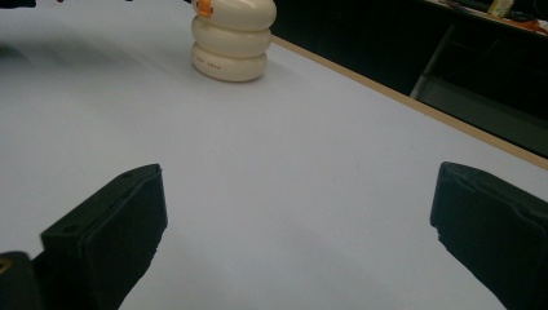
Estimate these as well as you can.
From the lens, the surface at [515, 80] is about 55.7 inches away.
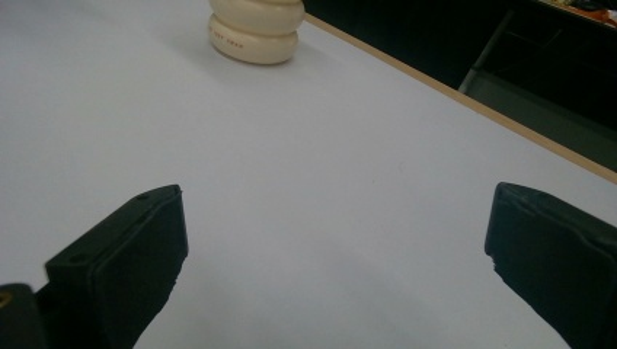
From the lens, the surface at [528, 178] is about 12.3 inches away.
